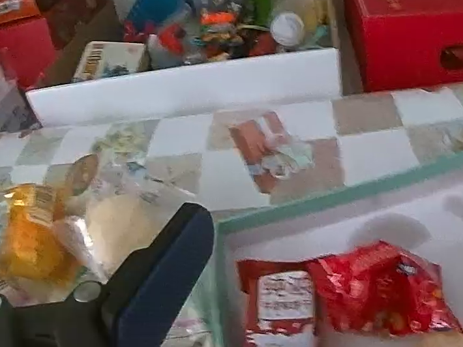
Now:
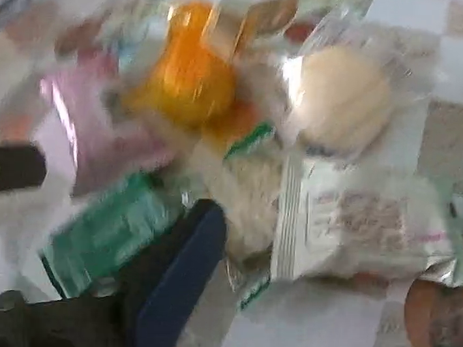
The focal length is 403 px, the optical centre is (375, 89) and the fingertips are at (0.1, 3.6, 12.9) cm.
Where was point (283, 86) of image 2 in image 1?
[82, 238]
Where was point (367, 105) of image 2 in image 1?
[136, 237]
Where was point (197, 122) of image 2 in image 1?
[44, 277]
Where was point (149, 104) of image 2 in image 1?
[12, 270]
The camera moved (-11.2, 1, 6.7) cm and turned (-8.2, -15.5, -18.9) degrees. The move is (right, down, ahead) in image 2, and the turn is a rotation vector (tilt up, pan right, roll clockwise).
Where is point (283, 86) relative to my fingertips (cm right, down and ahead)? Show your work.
Match in image 1: (82, 238)
Lens distortion: too large to triangulate
Estimated depth: about 20.6 cm
Right of the camera = (x - centre x) * depth / focal length = (283 - 375) * 20.6 / 403 = -4.7 cm
Down from the camera = (y - centre y) * depth / focal length = (86 - 89) * 20.6 / 403 = -0.2 cm
Offset = (right, down, depth) - fingertips = (-4.7, -0.2, 20.6) - (0.1, 3.6, 12.9) = (-4.8, -3.8, 7.7) cm
Between the fingers? no
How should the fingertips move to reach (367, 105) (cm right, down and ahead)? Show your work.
Match in image 1: (136, 237)
Lens distortion: too large to triangulate
Estimated depth: about 20.9 cm
Right of the camera = (x - centre x) * depth / focal length = (367 - 375) * 20.9 / 403 = -0.4 cm
Down from the camera = (y - centre y) * depth / focal length = (105 - 89) * 20.9 / 403 = 0.8 cm
Offset = (right, down, depth) - fingertips = (-0.4, 0.8, 20.9) - (0.1, 3.6, 12.9) = (-0.5, -2.8, 8.0) cm
Between the fingers? no
